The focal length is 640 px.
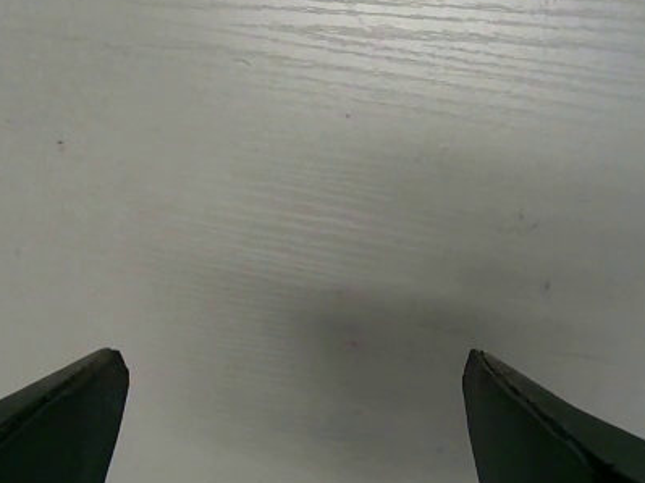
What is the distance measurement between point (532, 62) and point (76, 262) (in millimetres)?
194

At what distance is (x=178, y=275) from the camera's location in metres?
0.260

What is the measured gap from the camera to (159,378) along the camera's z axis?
0.272 metres

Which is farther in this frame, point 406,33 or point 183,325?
point 183,325

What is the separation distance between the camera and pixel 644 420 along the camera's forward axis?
0.779 ft

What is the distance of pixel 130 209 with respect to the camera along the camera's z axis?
0.257 meters

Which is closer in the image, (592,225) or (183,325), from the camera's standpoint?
(592,225)

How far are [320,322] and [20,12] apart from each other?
16.7 centimetres

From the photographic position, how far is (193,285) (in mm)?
260

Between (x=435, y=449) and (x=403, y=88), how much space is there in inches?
5.66

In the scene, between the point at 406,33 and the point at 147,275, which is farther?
the point at 147,275

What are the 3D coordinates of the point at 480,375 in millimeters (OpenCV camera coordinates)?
(35, 29, 137)

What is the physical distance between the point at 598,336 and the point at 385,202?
0.094 metres

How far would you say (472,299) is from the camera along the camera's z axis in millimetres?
240

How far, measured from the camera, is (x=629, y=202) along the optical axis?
0.732 ft

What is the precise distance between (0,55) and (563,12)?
0.688 feet

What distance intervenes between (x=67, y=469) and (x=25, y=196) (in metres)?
0.182

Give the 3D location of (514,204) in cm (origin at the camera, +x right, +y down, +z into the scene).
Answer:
(6.9, -1.3, 23.0)

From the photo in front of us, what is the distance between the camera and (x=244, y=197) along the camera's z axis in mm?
248

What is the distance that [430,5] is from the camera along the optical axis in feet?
0.729

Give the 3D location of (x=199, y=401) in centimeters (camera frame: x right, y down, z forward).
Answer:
(-5.3, 7.0, 27.1)
